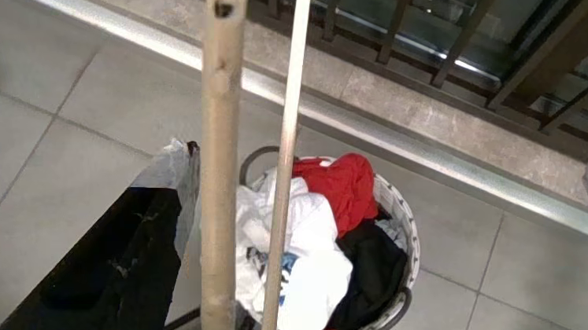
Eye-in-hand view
**Say the depth of the tiled floor at (46, 126). Measure in cm. Spell it out.**
one hundred forty-one centimetres

**Distance of point (385, 306) from the lens? Measure in cm. Spell it out.**
ninety-six centimetres

**Tell me the distance between the laundry basket at (400, 203) and the tiled floor at (46, 126). Measure in cm. Spell it out.**
ninety-six centimetres

**which one closer to camera, the laundry basket at (400, 203) or point (449, 210)?**
the laundry basket at (400, 203)

**Compute the norm of the vector from point (385, 306) to the garment at (309, 274). Measure in cm. Spell it out.**
sixteen centimetres

**Compute the depth of point (394, 262) in camera coordinates. Measure in cm. Spell it out.**
ninety-eight centimetres

